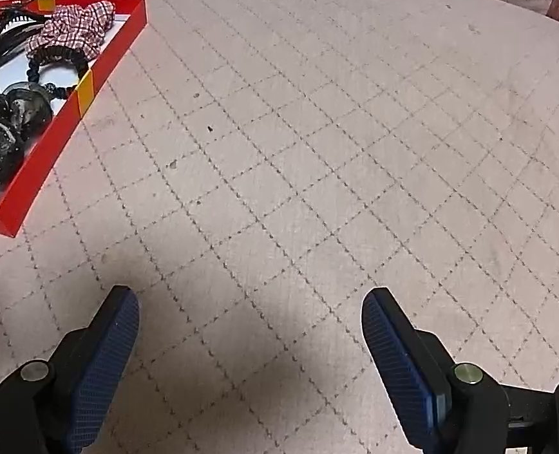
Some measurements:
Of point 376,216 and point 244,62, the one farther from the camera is point 244,62.
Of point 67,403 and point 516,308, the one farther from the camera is point 516,308.
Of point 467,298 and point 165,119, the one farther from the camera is point 165,119.
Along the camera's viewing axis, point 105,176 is 24.3cm out.
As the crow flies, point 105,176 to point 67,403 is 20.4cm.
